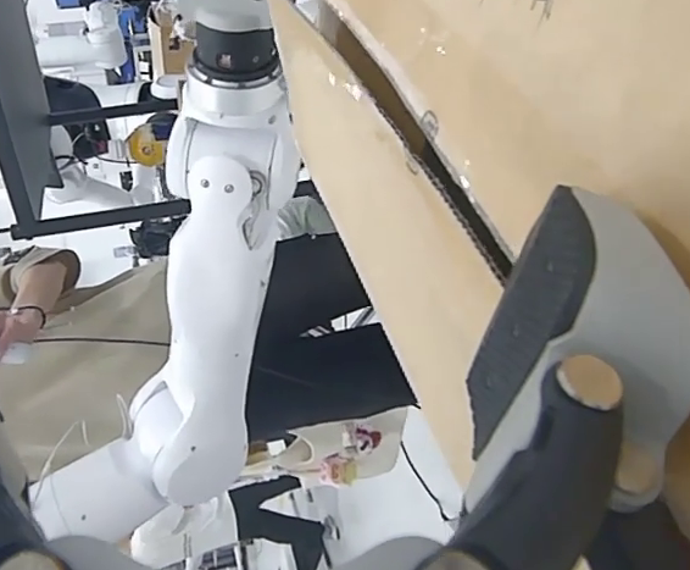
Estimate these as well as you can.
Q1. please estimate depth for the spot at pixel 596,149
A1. 107 mm.

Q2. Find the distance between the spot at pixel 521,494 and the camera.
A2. 73 mm.

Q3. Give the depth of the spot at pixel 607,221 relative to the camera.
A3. 93 mm.

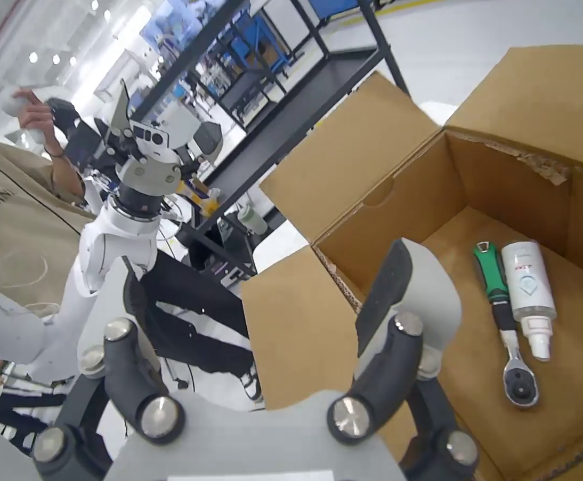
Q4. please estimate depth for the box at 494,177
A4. 322 mm.

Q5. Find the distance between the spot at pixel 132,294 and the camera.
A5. 89 mm.

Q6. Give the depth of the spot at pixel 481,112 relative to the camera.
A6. 303 mm.

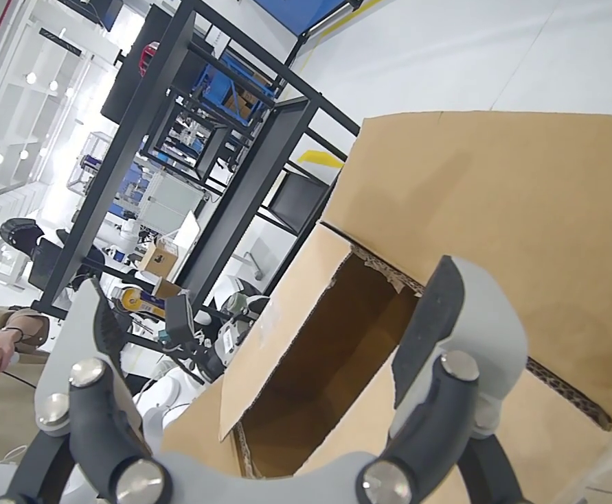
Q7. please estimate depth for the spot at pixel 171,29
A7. 617 mm.

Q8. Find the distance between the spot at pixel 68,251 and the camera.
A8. 691 mm.

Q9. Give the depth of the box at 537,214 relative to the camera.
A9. 178 mm.

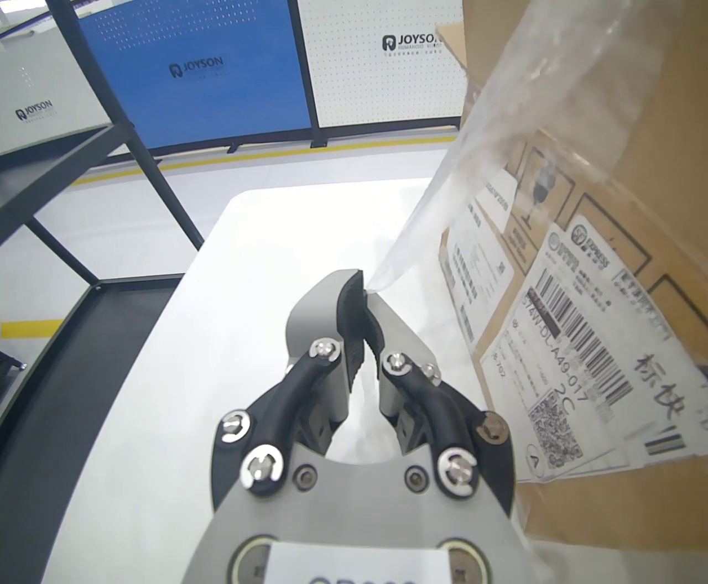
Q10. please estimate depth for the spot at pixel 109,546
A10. 147 mm.

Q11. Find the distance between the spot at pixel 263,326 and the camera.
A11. 251 mm.

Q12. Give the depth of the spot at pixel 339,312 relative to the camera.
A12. 104 mm.

